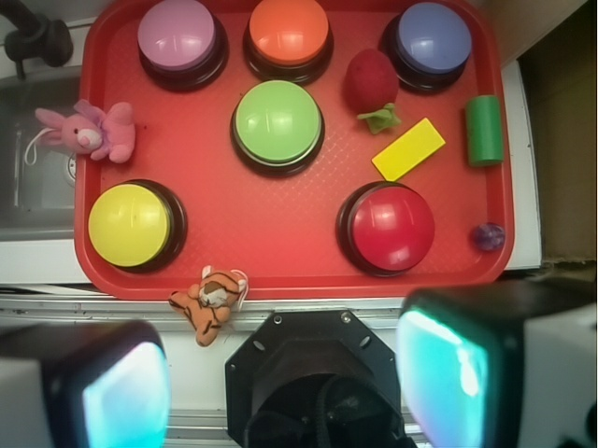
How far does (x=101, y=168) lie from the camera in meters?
0.295

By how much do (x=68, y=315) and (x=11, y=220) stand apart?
0.376 ft

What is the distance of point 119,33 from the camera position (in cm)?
30.1

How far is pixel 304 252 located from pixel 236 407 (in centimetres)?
15.1

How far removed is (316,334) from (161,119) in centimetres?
25.0

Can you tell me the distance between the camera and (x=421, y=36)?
0.879ft

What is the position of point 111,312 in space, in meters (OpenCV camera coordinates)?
(-0.164, 0.080, 0.286)

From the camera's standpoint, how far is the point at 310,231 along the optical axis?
292mm

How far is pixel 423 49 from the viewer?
0.268m

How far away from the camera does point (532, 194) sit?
300mm

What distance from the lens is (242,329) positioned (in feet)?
0.936

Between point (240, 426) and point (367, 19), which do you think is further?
point (367, 19)

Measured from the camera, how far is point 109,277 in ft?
0.920

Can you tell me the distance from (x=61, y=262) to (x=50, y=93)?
0.174 meters

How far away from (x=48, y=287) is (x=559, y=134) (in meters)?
0.534

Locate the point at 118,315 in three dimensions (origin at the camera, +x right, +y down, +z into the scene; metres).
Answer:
(-0.157, 0.083, 0.285)

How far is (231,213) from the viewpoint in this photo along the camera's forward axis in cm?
29.2

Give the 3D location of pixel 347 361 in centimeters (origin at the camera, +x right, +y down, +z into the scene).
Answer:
(4.6, 9.7, 22.1)

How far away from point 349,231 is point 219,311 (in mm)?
128

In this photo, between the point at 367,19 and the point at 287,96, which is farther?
the point at 367,19
